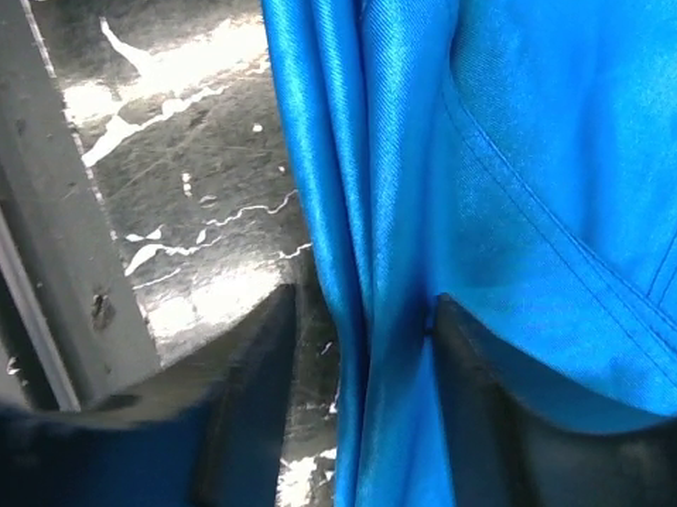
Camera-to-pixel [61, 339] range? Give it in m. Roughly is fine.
0.18
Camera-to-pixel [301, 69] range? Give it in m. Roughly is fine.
0.13
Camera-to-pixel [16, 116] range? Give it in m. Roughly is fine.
0.17
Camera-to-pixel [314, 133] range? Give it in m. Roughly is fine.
0.13
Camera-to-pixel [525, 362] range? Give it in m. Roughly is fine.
0.09
